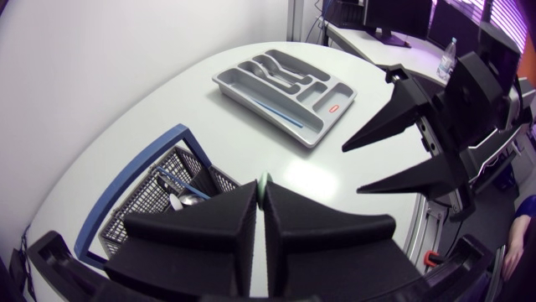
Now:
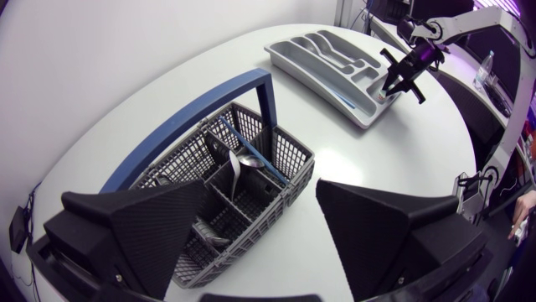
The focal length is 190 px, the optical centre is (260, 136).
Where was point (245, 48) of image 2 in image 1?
[198, 78]
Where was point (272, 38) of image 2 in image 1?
[222, 65]
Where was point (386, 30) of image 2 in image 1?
[342, 36]
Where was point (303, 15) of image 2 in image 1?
[256, 34]
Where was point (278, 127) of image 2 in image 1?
[213, 167]
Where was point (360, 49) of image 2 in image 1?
[309, 64]
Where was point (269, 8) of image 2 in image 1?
[220, 33]
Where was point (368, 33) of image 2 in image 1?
[326, 40]
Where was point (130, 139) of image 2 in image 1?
[101, 180]
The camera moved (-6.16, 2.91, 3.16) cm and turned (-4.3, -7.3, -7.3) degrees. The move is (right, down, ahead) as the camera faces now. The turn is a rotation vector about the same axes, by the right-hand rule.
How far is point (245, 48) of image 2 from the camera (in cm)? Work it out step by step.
In image 1: (198, 78)
Lens distortion: too large to triangulate
Estimated depth ~ 61.9 cm
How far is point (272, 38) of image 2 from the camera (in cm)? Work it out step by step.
In image 1: (222, 65)
Lens distortion: too large to triangulate
Estimated depth ~ 66.1 cm
